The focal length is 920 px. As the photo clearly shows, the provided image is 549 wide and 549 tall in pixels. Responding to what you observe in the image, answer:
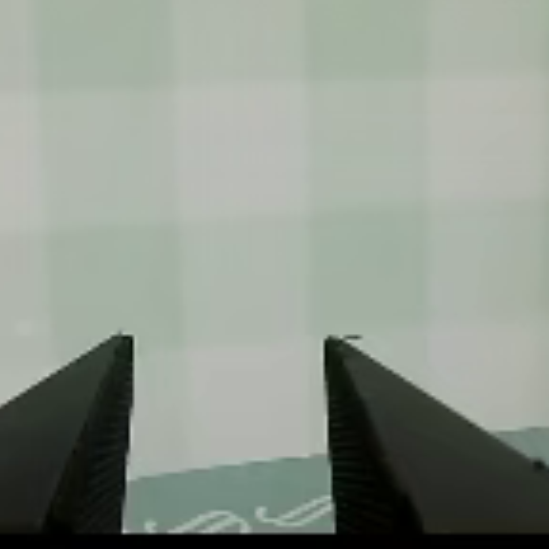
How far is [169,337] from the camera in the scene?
10.98 inches

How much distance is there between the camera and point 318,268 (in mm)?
287

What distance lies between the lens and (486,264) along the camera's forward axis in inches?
11.85

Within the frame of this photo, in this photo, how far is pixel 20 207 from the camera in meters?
0.261

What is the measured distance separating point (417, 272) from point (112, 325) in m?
0.098

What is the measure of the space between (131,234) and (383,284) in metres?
0.081

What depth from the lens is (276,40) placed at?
27.1 centimetres

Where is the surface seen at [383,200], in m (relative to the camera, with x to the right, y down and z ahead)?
(0.034, -0.023, 0.288)

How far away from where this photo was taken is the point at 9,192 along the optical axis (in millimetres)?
260

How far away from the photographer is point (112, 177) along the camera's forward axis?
0.266 metres

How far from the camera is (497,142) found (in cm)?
29.4

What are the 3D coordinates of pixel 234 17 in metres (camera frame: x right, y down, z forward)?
(-0.012, -0.076, 0.267)

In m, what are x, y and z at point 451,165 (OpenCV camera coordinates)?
(0.056, -0.035, 0.292)

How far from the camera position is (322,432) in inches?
11.68

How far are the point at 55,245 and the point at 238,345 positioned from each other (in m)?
0.064

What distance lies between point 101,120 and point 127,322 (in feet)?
0.199

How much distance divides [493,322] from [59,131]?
6.00 inches

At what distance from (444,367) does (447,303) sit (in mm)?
22
